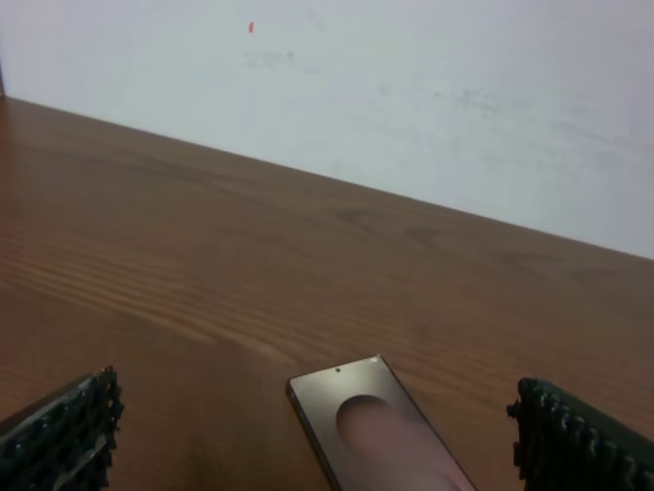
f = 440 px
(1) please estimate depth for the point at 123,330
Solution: 31.4 centimeters
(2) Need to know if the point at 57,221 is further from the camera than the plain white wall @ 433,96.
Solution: no
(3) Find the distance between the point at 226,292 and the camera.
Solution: 37.1 centimeters
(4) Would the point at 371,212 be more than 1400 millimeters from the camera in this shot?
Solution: no
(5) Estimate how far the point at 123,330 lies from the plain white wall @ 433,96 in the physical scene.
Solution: 44.1 centimeters
